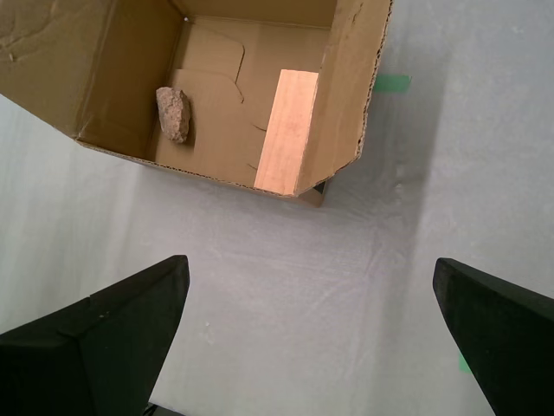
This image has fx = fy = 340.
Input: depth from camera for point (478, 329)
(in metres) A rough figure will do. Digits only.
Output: 0.09
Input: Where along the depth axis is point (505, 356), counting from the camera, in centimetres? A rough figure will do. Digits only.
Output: 8
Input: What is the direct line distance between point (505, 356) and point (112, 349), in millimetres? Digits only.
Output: 86
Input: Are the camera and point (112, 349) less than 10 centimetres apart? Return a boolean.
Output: True
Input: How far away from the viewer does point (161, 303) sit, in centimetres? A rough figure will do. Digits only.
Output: 9
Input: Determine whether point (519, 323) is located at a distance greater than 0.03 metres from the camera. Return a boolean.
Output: True
